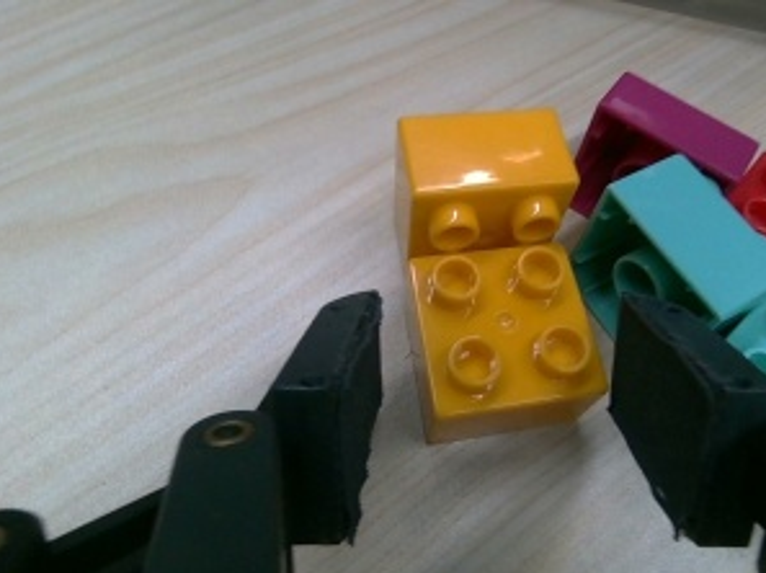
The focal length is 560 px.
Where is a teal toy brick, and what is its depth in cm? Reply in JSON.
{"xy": [669, 249], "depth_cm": 9.9}
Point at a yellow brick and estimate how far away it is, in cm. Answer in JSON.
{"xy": [486, 174], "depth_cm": 10.3}
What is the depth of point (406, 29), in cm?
16.4
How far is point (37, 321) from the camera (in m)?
0.114
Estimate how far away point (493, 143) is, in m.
0.106
